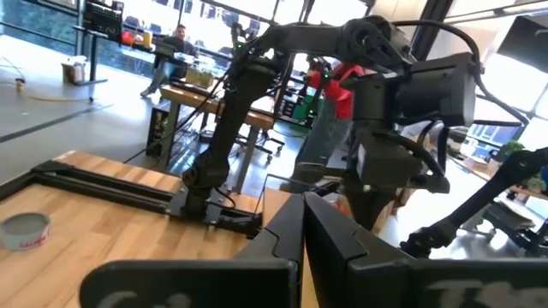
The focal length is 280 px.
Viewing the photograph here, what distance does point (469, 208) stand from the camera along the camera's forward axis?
2.334ft

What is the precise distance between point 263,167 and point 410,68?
2903 mm

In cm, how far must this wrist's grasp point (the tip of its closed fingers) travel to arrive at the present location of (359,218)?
26.5

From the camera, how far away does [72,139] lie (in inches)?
97.81

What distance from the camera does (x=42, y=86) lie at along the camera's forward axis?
3.386 metres

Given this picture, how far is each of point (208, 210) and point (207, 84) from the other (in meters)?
1.609

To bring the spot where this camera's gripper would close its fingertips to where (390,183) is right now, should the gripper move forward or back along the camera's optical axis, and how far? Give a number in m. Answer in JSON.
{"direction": "forward", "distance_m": 0.182}

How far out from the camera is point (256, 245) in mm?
66

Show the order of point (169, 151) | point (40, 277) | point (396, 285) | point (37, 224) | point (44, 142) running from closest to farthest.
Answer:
point (396, 285) < point (40, 277) < point (37, 224) < point (169, 151) < point (44, 142)

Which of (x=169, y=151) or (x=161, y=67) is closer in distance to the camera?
(x=169, y=151)

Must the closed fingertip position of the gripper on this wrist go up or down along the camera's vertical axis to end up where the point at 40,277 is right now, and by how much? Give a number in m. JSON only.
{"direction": "down", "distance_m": 0.173}

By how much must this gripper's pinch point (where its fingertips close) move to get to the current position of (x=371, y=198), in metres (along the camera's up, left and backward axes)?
(-0.031, -0.105, -0.230)

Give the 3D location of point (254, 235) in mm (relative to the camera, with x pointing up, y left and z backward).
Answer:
(-197, 55, -696)

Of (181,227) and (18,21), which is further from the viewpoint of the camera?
(18,21)

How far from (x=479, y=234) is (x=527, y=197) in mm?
703

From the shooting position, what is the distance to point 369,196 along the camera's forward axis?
339 millimetres

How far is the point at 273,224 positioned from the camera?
0.254 feet

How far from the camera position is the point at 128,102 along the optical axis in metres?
3.866

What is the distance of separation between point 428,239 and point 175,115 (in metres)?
1.753

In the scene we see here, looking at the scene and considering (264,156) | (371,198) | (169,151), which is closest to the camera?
(371,198)

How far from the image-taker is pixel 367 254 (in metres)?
0.060

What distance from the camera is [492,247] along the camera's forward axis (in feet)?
10.343

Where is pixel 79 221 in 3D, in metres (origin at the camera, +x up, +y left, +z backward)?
(-0.132, 0.407, -0.565)

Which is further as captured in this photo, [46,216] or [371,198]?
[46,216]

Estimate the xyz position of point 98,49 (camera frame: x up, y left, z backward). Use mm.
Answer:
(1607, 2661, -4090)

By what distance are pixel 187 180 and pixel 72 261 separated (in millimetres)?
259

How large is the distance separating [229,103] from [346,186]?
0.314 meters
